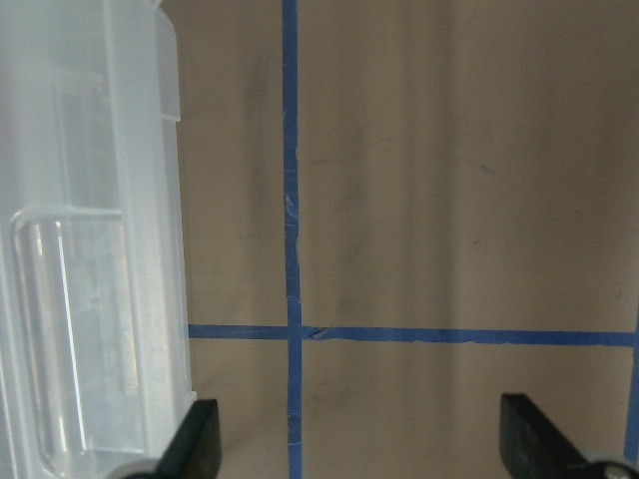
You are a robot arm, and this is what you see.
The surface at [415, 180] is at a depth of 308 mm.
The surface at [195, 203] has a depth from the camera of 319 mm.
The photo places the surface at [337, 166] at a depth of 310 mm.
